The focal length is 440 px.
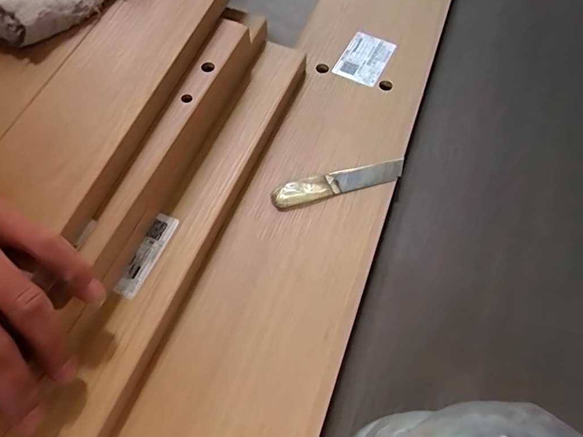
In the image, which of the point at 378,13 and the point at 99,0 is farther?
the point at 378,13

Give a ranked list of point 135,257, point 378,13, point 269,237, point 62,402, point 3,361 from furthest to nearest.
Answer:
point 378,13 > point 269,237 > point 135,257 > point 62,402 > point 3,361

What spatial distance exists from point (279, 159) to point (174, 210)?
0.09 m

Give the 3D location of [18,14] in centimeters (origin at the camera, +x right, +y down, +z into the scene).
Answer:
(-17.6, -13.2, 28.5)

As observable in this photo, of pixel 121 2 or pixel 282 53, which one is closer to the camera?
pixel 121 2

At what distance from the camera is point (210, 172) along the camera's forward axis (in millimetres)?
316

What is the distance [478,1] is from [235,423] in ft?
1.50

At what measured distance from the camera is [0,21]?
11.46 inches

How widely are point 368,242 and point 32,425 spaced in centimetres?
22.1

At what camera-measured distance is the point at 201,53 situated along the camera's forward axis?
0.32 m

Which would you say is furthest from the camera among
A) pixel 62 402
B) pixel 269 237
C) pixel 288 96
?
pixel 288 96

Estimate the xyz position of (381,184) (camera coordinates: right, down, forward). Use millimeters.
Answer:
(69, -26, 338)

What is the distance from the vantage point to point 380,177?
33.8 centimetres

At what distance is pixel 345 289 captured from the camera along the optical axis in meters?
0.29

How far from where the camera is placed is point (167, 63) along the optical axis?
29.7 centimetres

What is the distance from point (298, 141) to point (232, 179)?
73 millimetres

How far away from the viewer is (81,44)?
0.30 meters

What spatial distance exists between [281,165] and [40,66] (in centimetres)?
17.5

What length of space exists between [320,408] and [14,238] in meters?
0.19

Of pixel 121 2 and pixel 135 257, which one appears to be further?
pixel 121 2

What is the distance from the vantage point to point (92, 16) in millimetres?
310

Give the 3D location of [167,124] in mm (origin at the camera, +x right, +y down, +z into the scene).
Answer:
(-81, -62, 291)

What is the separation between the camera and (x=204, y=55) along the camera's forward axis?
320 mm
